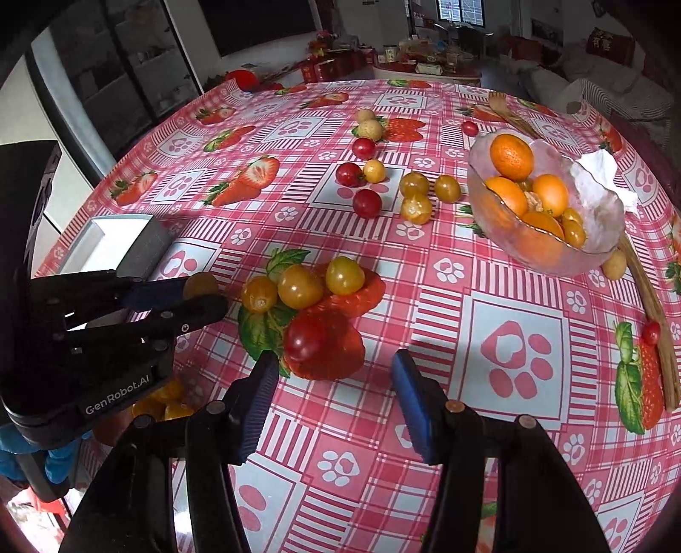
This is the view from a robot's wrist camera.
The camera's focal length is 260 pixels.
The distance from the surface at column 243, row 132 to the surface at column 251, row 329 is 34.3 cm.
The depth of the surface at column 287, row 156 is 25.7 cm.
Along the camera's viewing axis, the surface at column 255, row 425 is 7.7 cm out.
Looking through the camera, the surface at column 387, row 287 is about 15.0 cm away.
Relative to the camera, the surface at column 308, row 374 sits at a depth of 13.1 cm.
